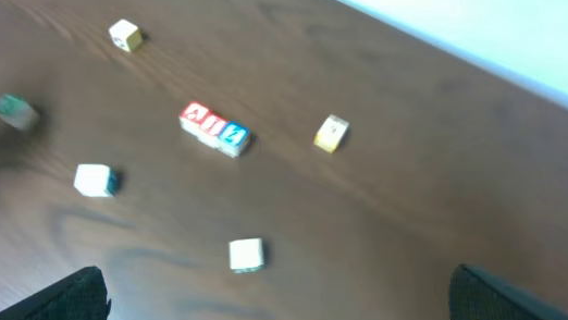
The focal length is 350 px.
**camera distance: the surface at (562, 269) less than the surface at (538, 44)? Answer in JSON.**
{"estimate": true}

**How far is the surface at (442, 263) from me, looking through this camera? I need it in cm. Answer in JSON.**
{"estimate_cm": 44.2}

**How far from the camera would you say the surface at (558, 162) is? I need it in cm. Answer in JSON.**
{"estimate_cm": 53.5}

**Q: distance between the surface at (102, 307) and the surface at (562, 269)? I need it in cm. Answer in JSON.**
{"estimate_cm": 55.1}

